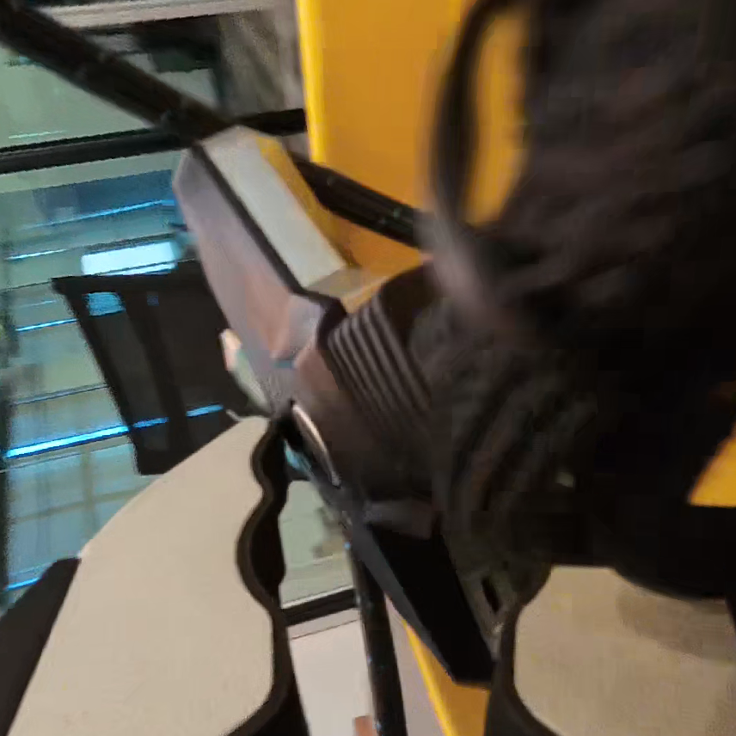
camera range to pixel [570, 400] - 5.9 cm
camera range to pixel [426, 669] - 13.9 cm
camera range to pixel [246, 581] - 8.6 cm
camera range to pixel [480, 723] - 12.8 cm
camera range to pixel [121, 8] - 366.4 cm
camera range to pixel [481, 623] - 10.0 cm
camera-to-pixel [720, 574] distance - 6.9 cm
